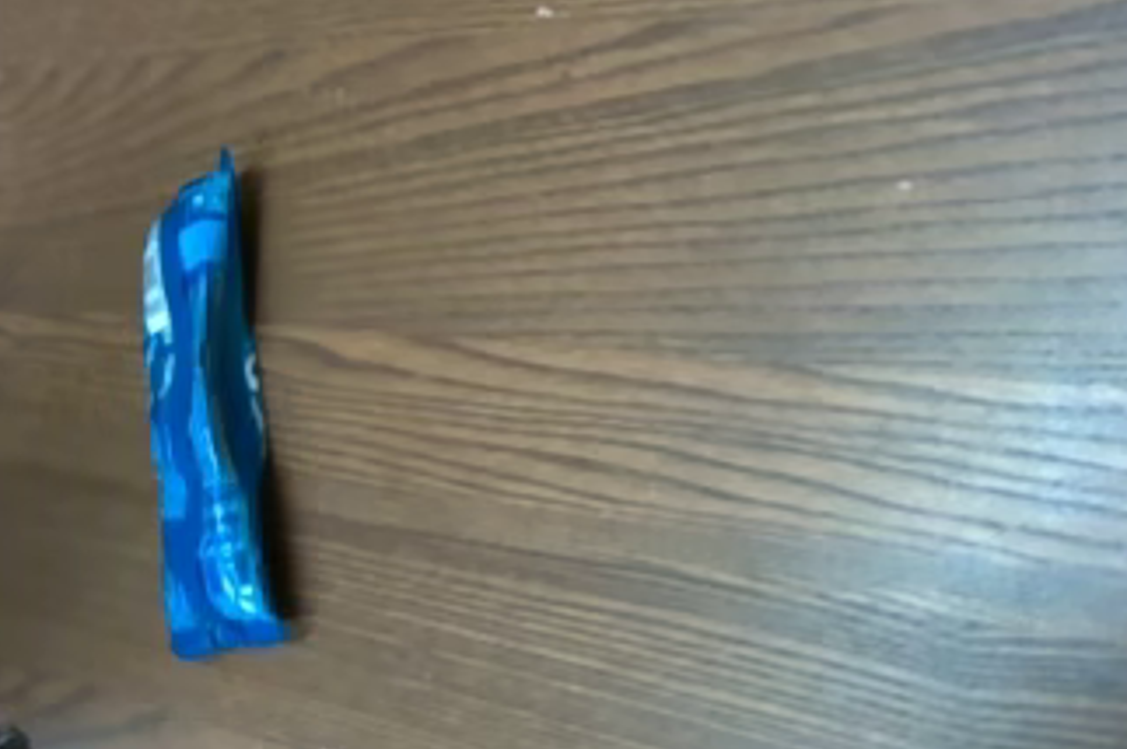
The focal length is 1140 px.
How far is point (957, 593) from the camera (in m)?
0.338
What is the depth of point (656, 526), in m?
0.384
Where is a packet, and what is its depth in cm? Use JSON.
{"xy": [208, 418], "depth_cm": 43.3}
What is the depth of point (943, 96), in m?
0.359
